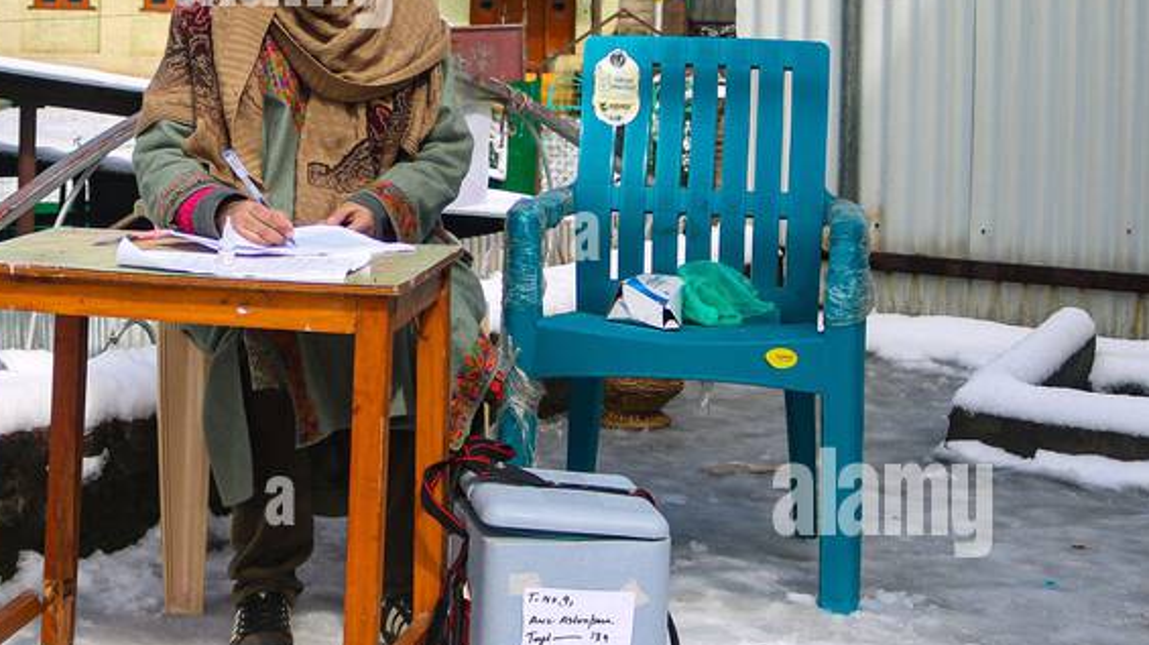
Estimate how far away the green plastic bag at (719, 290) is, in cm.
465.2
